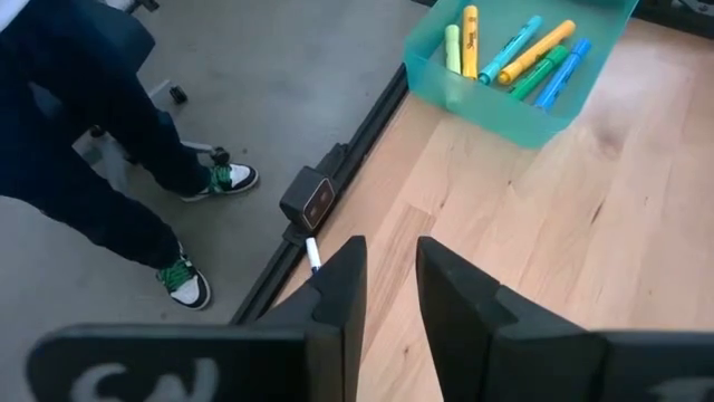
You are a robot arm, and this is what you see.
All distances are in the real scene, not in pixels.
Please determine how far apart point (436, 170) and point (177, 54) are.

162.0 cm

Which is farther away in this picture, point (135, 300) or point (63, 48)?

Point (135, 300)

In terms of depth, which comes first from the camera: point (521, 26) or point (177, 54)?

Point (521, 26)

Point (550, 149) — depth?

39.6 cm

distance camera point (436, 170)

39.4 cm

How much distance separates the camera from point (409, 162)?

40.0 cm

